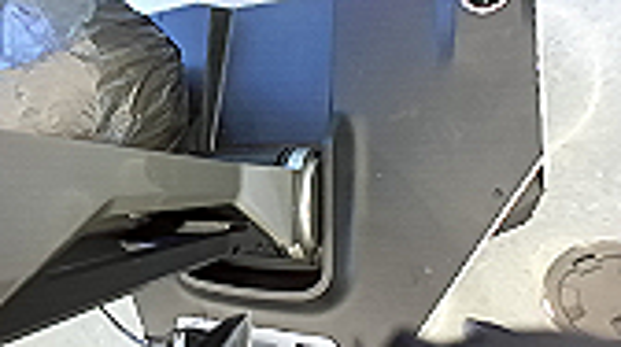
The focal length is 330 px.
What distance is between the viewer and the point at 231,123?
0.462m

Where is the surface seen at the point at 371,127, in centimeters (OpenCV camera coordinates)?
(7.1, -5.3, 38.6)

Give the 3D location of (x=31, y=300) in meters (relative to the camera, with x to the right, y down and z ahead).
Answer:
(-0.100, 0.046, 0.120)

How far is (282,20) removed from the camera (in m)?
0.449

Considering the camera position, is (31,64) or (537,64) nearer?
(31,64)

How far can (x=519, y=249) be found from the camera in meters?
0.634

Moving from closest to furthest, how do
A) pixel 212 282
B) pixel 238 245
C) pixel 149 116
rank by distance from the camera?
pixel 238 245, pixel 149 116, pixel 212 282

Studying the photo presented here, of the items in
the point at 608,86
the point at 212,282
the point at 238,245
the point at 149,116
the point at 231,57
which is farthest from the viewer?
the point at 608,86

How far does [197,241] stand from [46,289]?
99 millimetres

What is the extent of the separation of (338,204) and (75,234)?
0.280 meters

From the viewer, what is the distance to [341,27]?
41.5cm

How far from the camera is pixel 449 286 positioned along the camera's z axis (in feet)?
1.132

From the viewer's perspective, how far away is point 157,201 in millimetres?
171

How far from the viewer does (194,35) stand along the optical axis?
1.561ft

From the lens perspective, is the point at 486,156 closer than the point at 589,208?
Yes

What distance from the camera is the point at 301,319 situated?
1.236 ft

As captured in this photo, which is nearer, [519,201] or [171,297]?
[519,201]

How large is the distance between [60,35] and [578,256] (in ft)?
2.475

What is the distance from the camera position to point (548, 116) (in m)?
0.671

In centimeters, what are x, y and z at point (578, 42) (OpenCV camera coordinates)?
(46.2, -22.6, 57.2)

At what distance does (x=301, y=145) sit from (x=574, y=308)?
20.92 inches

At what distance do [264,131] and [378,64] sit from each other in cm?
16.6

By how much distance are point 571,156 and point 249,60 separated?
1.823 feet
